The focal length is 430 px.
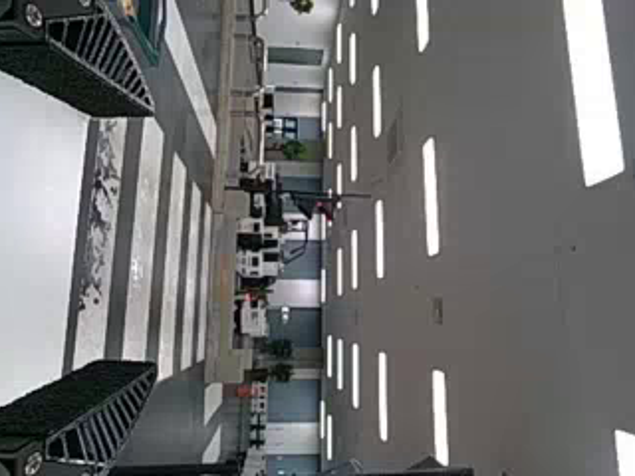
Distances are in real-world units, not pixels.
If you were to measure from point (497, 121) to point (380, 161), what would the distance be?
382.3 cm

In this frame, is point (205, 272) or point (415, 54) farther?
point (205, 272)

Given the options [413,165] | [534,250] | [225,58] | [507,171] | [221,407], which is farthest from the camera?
[221,407]

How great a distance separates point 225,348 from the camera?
7043 mm

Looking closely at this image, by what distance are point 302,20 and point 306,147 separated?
338.8cm

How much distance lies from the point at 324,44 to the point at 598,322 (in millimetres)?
11128

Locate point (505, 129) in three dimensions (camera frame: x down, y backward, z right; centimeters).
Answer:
(-79.4, -315.7, 137.4)

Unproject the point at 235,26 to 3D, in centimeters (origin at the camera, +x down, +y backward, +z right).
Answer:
(-400.1, -809.0, -156.0)

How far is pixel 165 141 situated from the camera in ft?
13.014

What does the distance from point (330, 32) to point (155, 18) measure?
11.723 meters

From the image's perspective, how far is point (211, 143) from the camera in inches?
250.28

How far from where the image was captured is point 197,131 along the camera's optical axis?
17.603 feet

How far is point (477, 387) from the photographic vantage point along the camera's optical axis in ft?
11.352

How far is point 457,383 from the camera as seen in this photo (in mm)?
3841

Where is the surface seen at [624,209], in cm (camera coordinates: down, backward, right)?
(-13.4, -200.3, 142.8)

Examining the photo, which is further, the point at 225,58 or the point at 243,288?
the point at 243,288

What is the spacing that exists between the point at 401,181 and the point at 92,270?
13.925ft

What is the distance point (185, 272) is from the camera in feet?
16.060

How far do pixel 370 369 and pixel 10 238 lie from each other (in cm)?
722.7

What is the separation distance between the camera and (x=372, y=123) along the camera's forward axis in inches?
303.14

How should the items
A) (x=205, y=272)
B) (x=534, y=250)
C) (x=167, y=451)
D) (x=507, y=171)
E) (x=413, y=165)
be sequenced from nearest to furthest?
(x=534, y=250)
(x=507, y=171)
(x=167, y=451)
(x=413, y=165)
(x=205, y=272)

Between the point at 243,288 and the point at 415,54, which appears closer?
the point at 415,54

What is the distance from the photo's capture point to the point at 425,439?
4602 millimetres
